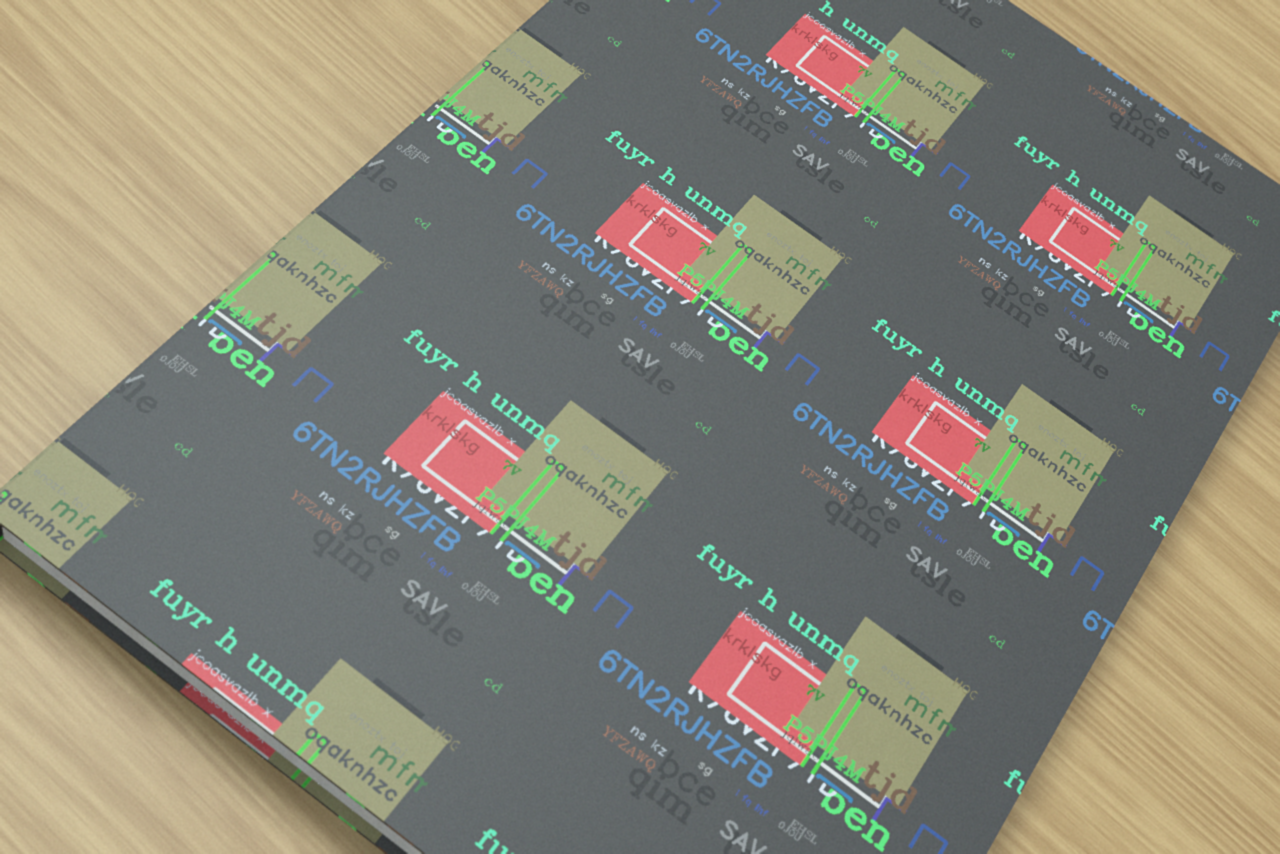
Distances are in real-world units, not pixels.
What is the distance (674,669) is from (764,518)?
0.035 metres

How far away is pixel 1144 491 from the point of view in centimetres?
33.0

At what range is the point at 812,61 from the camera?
1.200ft

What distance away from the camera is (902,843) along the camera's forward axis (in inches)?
11.08

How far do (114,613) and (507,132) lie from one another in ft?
0.403

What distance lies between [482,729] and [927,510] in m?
0.094

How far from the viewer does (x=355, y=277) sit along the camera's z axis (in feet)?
1.016

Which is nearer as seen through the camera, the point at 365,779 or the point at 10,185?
the point at 365,779

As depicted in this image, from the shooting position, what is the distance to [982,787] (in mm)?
290

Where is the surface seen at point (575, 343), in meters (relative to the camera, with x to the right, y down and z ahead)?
(-0.012, -0.015, 0.315)

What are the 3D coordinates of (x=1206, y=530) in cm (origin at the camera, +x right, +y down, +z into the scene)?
(11.4, 2.1, 34.6)

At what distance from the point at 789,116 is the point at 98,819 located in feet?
0.630

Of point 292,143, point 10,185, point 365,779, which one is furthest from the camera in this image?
point 292,143

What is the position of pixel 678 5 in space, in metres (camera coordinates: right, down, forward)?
(0.008, -0.089, 0.364)

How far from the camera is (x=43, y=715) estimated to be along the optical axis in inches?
10.63

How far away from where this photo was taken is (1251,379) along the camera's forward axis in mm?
352

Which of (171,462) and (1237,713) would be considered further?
(1237,713)

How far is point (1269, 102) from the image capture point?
415 mm

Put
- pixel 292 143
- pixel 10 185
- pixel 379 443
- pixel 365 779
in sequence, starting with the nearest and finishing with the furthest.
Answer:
pixel 365 779 → pixel 379 443 → pixel 10 185 → pixel 292 143

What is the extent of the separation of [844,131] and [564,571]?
122 mm

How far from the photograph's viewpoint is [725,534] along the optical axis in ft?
0.992

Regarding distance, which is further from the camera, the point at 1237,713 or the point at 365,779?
the point at 1237,713
